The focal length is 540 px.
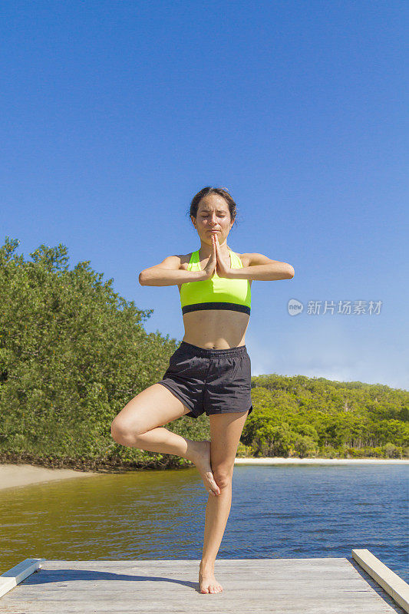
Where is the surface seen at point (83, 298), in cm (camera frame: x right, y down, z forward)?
(-519, -38, 2320)

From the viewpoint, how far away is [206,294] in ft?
11.6

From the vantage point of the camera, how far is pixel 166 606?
332 centimetres

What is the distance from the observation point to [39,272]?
75.6 feet

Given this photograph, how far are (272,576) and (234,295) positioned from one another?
6.92 ft

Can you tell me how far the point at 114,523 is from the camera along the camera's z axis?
15031 millimetres

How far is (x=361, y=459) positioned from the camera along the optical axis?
5956 centimetres

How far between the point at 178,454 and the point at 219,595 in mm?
979

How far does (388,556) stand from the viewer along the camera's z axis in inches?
502

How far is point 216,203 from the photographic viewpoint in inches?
146

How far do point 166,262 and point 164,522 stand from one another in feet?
43.7

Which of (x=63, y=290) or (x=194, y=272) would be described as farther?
(x=63, y=290)

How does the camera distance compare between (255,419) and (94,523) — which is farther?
(255,419)

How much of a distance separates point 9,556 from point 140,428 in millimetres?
9585

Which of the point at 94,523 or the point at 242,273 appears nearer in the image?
the point at 242,273

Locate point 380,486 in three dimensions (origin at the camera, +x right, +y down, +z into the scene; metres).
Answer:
(9.93, 10.13, 30.61)

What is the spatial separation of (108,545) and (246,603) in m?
9.76

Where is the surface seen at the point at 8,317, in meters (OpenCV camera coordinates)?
(-7.33, 0.39, 20.30)

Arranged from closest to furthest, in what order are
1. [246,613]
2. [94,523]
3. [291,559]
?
1. [246,613]
2. [291,559]
3. [94,523]

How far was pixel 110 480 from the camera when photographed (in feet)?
89.0

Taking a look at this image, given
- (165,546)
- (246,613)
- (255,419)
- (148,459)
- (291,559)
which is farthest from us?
(255,419)

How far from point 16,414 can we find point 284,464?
35261 millimetres

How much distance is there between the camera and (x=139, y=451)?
87.8 feet
